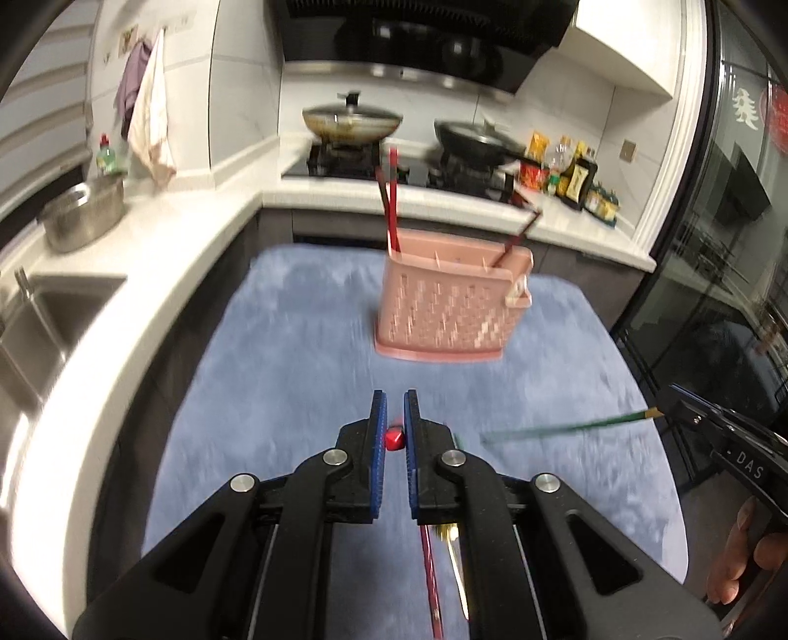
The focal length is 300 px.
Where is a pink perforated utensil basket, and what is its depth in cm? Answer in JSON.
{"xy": [447, 307], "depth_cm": 34.4}
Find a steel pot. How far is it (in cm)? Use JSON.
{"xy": [348, 123], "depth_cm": 70.6}
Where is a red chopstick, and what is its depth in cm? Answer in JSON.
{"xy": [431, 576], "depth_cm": 20.2}
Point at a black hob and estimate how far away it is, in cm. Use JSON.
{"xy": [461, 178], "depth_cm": 88.8}
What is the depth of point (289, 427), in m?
0.30
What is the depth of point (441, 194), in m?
0.76
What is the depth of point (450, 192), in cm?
78.4
